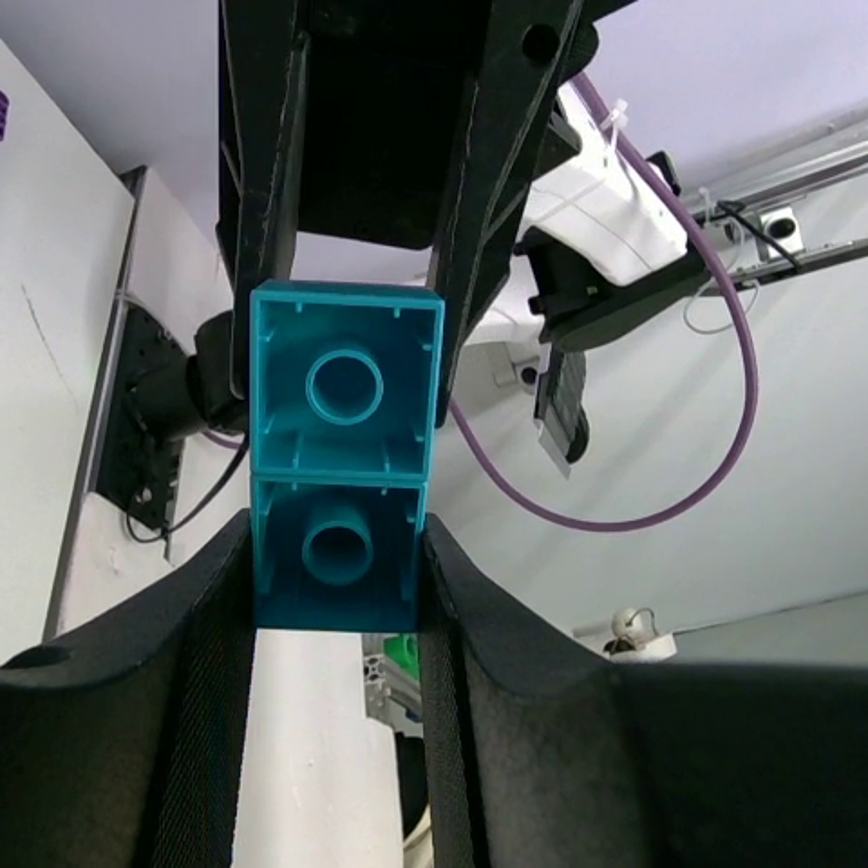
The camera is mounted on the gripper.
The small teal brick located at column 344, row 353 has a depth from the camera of 11.7cm.
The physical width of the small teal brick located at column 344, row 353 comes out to 3.1cm.
